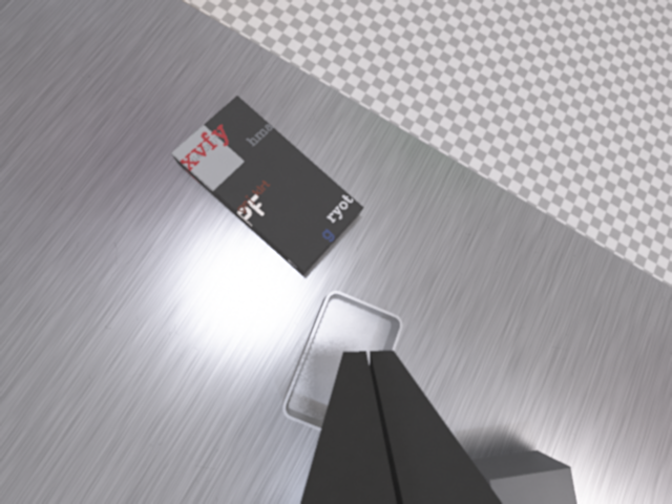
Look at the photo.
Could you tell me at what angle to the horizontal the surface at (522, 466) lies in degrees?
90°
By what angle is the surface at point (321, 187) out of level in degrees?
0°
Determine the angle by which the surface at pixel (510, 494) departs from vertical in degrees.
90°
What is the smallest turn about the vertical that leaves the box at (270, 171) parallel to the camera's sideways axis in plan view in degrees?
41°
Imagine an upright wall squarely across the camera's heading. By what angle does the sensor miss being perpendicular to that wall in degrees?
13°
